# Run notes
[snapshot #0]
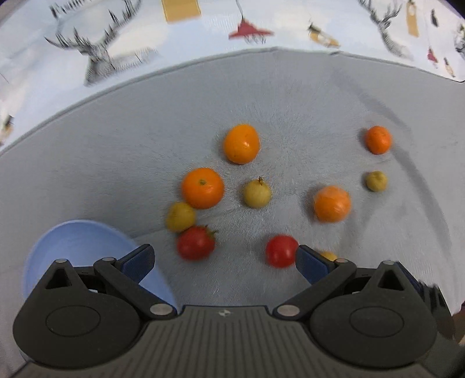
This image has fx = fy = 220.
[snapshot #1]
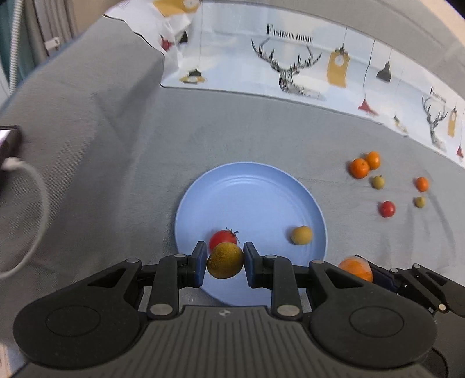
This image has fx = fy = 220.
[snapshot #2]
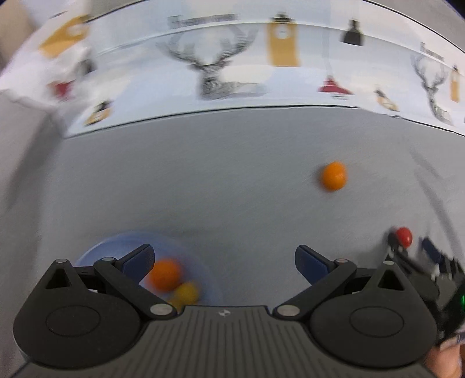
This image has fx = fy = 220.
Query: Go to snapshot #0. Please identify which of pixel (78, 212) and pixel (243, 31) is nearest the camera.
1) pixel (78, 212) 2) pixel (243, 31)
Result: 1
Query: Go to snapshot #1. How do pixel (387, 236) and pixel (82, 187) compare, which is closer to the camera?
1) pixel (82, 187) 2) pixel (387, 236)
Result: 1
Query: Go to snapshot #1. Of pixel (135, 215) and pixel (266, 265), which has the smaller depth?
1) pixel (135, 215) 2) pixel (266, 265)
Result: 2
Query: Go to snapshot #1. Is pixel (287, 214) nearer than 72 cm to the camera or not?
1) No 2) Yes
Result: 2
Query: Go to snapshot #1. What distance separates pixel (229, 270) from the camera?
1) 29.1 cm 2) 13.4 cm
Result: 2
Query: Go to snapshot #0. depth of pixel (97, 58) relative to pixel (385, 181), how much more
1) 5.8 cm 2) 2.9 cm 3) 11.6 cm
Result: 1
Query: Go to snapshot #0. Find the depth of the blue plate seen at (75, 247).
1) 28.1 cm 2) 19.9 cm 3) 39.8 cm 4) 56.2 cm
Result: 2
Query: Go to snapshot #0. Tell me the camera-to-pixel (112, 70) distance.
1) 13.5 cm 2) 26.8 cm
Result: 2
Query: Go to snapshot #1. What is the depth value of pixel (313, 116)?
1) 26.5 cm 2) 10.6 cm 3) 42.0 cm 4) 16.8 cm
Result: 3
